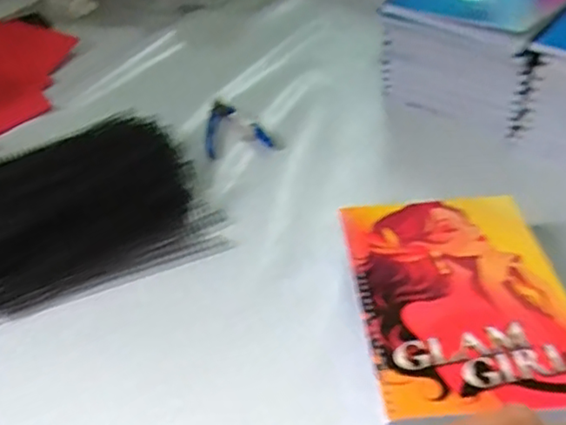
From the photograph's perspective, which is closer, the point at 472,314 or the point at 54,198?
the point at 472,314

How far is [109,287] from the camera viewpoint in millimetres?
538

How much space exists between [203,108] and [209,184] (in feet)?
0.531

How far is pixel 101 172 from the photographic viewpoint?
1.914ft

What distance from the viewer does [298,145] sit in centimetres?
67.3

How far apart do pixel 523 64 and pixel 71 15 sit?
0.639 metres

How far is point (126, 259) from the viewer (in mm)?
551

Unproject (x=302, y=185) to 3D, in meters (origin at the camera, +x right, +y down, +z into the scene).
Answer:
(0.019, -0.026, 0.626)

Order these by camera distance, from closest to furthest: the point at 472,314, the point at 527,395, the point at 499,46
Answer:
1. the point at 527,395
2. the point at 472,314
3. the point at 499,46

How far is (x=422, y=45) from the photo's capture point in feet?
2.162

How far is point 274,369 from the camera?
1.535ft

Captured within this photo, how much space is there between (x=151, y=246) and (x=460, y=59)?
358mm

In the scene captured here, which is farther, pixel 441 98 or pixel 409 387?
pixel 441 98

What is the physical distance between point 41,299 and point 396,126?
413 mm

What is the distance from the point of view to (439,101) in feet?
2.259

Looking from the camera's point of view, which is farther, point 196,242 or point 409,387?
point 196,242

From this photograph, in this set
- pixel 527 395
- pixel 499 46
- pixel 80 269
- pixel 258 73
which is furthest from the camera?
pixel 258 73

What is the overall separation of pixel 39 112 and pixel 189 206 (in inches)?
10.79

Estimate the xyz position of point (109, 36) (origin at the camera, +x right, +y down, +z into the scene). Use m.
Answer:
(-0.244, -0.248, 0.877)

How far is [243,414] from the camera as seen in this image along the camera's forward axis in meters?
0.441

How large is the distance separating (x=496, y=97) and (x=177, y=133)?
32.8 centimetres

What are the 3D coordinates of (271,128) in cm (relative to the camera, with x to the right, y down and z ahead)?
(-1.2, -9.1, 68.3)

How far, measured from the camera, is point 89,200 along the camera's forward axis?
1.841 feet
